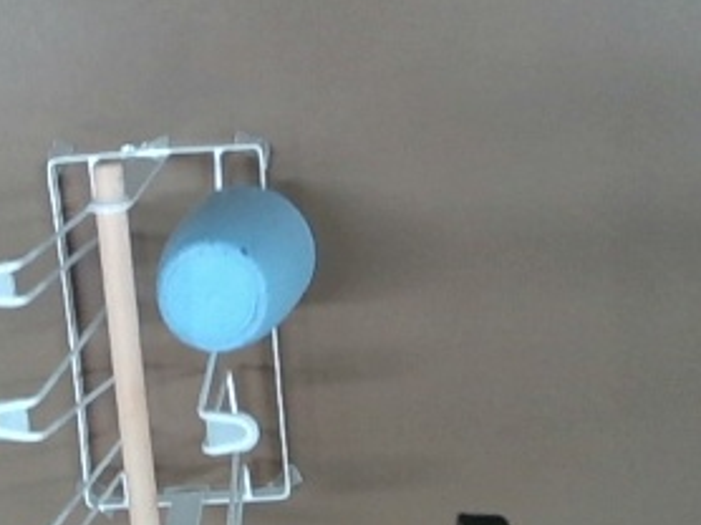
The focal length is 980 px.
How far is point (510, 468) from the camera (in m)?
0.625
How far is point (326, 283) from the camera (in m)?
0.611
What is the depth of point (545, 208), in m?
0.596
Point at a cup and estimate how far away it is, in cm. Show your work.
Location: (233, 268)
Opposite edges: (180, 226), (288, 313)
Span in the image = sqrt((288 - 180)**2 + (313 - 226)**2) = 139 px
Actual span ~ 6.7 cm
Distance from the camera = focal length * actual span / span in the image = 980 * 6.7 / 139 = 47.2 cm
